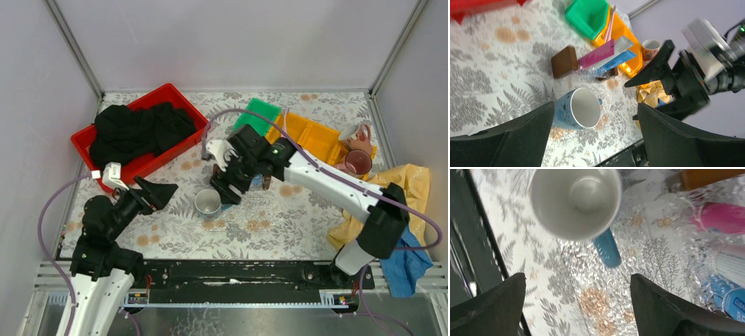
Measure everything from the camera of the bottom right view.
**Question:** In this picture, how far from the camera is the upright white-and-blue ceramic mug seen at (x=575, y=191)?
**Answer:** 0.302 m

**Question:** How far away from the viewer does the spot at (x=560, y=169) sit?
**Answer:** 0.228 m

**Question:** Give me the depth of the spot at (x=573, y=186).
**Answer:** 0.300 m

**Question:** Depth comparison between the spot at (x=712, y=315) and the spot at (x=527, y=270): which is farther?
**Answer:** the spot at (x=527, y=270)

**Question:** Camera-to-spot at (x=624, y=250) range?
**Answer:** 0.312 m

